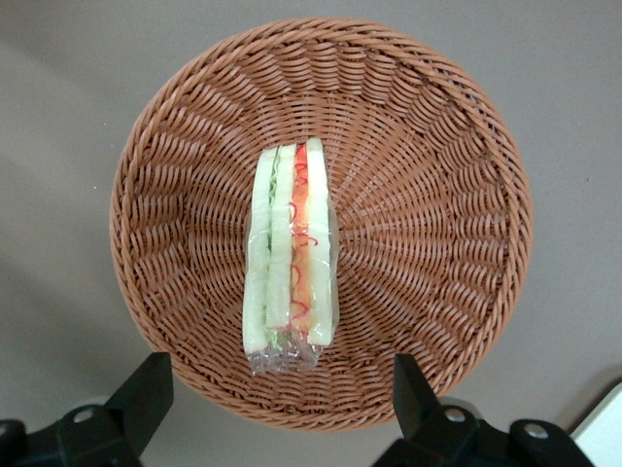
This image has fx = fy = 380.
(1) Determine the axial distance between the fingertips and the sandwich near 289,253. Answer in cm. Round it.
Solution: 6 centimeters
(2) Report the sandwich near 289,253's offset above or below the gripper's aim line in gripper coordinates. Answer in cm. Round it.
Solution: Up: 3 centimeters
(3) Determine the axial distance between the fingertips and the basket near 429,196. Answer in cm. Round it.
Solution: 14 centimeters
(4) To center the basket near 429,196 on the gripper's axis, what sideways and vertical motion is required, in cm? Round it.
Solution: Right: 10 centimeters, up: 6 centimeters
